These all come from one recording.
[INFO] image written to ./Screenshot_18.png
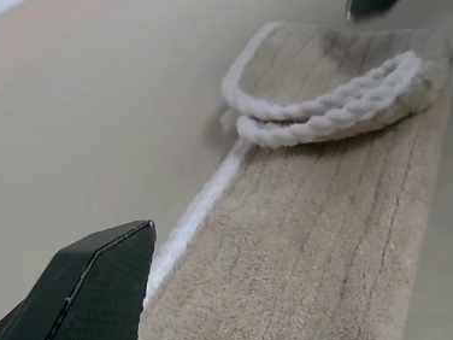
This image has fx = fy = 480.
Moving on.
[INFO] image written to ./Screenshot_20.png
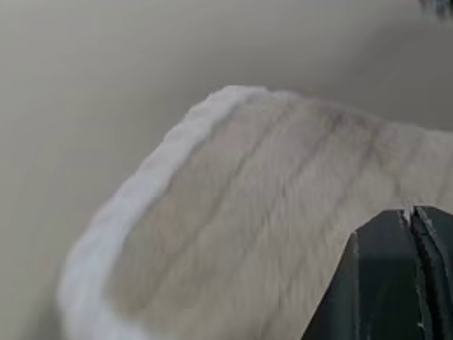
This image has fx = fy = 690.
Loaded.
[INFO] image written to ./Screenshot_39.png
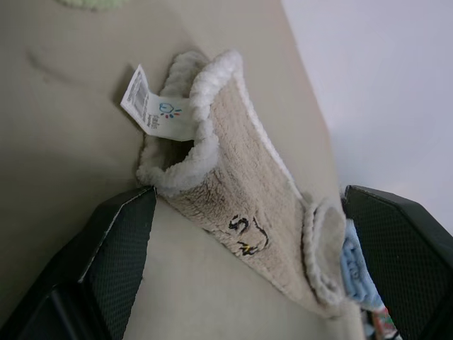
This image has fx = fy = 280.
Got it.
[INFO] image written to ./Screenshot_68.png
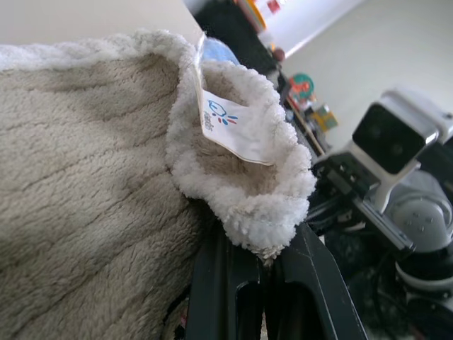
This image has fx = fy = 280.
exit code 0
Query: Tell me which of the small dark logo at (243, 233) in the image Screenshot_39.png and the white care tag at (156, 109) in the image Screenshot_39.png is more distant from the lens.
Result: the small dark logo
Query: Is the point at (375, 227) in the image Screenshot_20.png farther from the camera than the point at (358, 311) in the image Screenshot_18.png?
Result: no
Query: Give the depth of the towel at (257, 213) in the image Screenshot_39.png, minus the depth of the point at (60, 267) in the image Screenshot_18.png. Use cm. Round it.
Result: 7 centimetres
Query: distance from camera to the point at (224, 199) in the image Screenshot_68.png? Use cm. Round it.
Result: 7 centimetres
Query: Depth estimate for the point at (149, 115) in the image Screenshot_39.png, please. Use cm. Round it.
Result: 11 centimetres
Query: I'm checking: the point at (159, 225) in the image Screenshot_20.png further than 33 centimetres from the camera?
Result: no
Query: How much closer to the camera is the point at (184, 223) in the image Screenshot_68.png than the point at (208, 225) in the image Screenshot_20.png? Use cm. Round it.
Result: 8 centimetres
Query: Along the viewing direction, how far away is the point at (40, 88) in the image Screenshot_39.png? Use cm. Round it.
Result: 8 centimetres
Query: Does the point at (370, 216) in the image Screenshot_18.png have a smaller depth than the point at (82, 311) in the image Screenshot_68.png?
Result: no
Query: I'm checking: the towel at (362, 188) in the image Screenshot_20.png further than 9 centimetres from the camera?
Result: yes
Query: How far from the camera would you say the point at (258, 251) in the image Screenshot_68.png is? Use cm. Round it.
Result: 6 centimetres
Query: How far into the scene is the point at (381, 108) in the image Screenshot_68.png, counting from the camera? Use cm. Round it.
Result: 17 centimetres
